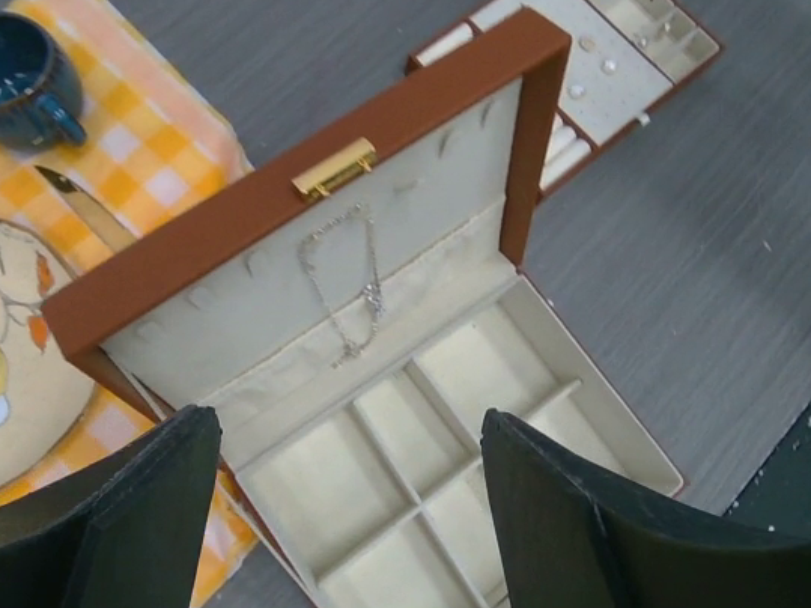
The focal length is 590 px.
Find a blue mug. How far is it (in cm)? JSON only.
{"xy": [0, 48], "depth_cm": 42.5}
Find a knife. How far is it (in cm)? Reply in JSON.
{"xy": [97, 217], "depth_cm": 43.9}
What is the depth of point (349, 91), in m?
0.477
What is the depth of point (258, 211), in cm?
21.4
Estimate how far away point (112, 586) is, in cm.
8.4
